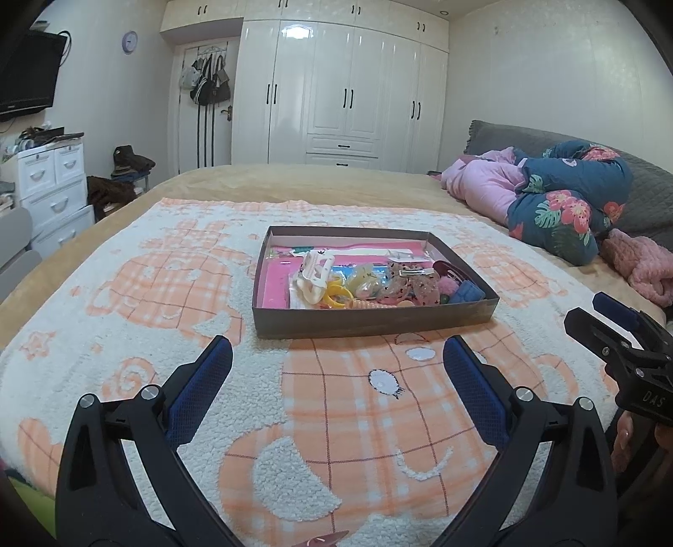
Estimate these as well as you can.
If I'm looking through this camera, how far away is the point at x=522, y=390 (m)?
The depth is 0.06 meters.

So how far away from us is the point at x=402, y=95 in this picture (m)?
About 2.37 meters.

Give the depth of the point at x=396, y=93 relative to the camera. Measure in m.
2.35 meters.

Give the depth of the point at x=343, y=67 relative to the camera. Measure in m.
Its depth is about 2.13 meters.

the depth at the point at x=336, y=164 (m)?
Around 2.65 meters.

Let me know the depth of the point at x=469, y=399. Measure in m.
About 0.08 meters.

